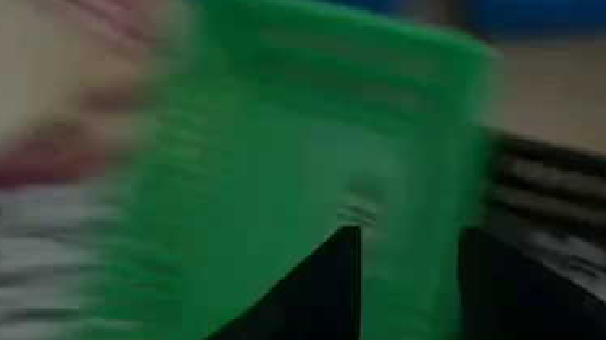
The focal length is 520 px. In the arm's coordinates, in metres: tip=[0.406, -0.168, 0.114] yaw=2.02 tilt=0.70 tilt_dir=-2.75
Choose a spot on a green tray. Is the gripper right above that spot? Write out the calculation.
Green tray: pixel (318, 136)
Going straight down, the gripper lands at: (379, 302)
Offset right in the image ≈ -0.027 m
Offset up in the image ≈ 0.072 m
Image right, in the arm's axes = (cos(yaw), sin(yaw)) = (cos(2.02), sin(2.02)) = (-0.434, 0.901)
Image up, in the arm's axes = (-sin(yaw), cos(yaw)) = (-0.901, -0.434)
Move = offset right * image right + offset up * image up = -0.027 * (-0.434, 0.901) + 0.072 * (-0.901, -0.434) = (-0.053, -0.056) m
Goal = tip + move = (0.406, -0.168) + (-0.053, -0.056) = (0.353, -0.224) m
Distance to move = sqrt((-0.053)^2 + (-0.056)^2) = 0.077 m
Lined up (within 0.02 m)? 0.077 >= 0.02, so no
